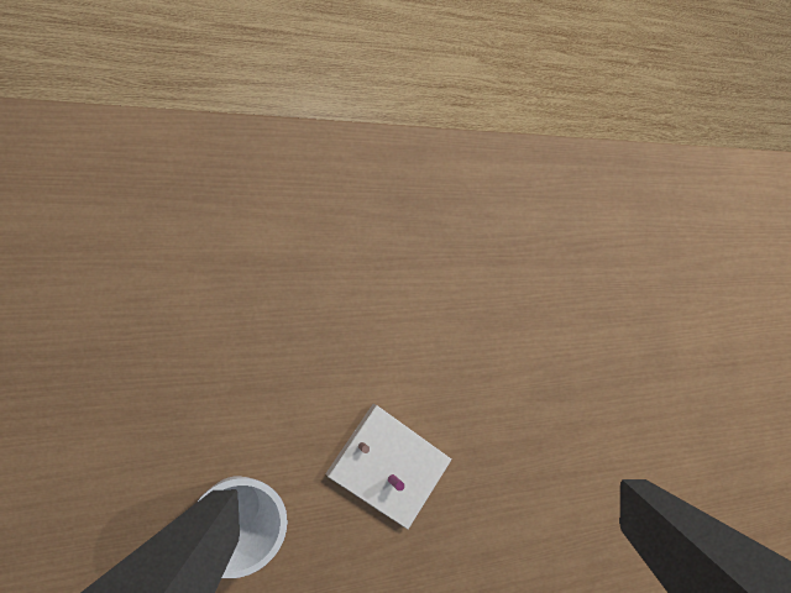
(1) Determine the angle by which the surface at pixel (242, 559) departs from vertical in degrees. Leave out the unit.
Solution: 13
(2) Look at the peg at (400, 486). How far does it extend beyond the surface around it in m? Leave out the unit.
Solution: 0.02
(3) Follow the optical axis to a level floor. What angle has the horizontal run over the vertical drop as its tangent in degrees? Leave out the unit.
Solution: 19
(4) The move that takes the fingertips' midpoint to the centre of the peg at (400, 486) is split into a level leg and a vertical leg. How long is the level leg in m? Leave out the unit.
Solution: 0.10
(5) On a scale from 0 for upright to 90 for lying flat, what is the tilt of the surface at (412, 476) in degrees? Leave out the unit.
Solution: 90
